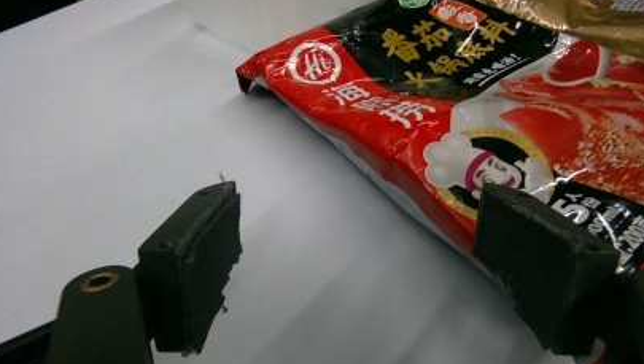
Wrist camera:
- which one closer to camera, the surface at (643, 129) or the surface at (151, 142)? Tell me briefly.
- That would be the surface at (643, 129).
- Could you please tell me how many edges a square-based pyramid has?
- A square-based pyramid has eight edges.
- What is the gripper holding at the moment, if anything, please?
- Nothing
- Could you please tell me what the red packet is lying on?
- A white surface
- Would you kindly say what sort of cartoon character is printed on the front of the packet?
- A chef in a white hat
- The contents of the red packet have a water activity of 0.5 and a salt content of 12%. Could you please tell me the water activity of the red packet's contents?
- The water activity of the red packet's contents is 0.5.
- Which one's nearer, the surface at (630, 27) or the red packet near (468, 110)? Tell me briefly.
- Should be the red packet near (468, 110).
